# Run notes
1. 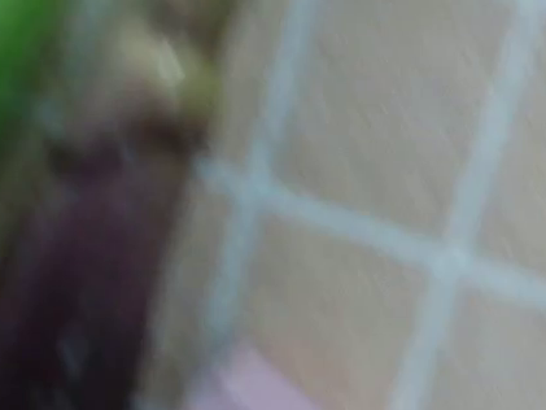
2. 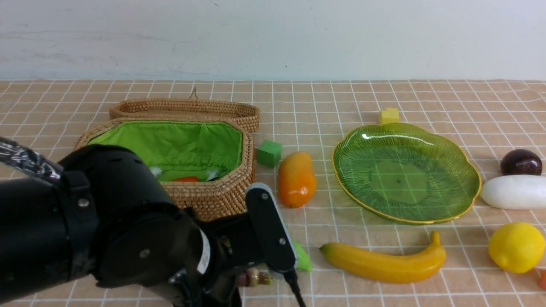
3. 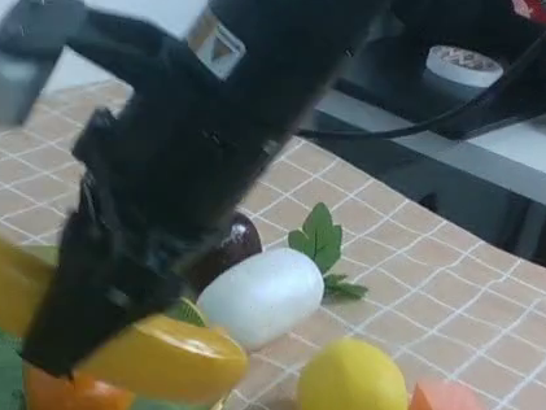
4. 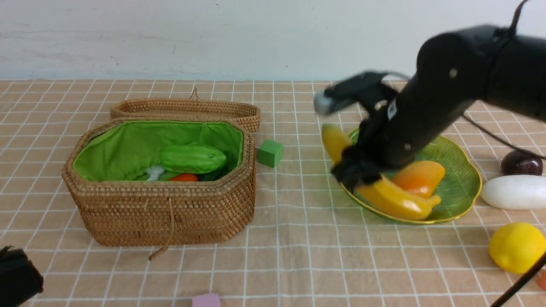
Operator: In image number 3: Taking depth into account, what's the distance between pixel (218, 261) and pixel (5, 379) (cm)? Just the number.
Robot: 19.9
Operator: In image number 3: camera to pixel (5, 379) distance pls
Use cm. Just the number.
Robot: 68.7
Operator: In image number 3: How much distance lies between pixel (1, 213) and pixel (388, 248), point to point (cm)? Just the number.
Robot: 32.9
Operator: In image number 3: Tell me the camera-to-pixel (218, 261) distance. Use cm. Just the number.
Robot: 83.0
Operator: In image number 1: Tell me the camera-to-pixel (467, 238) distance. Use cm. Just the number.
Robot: 22.7
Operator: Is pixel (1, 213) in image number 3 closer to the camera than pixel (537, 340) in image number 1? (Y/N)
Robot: N
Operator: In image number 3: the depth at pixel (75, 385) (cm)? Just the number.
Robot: 62.1
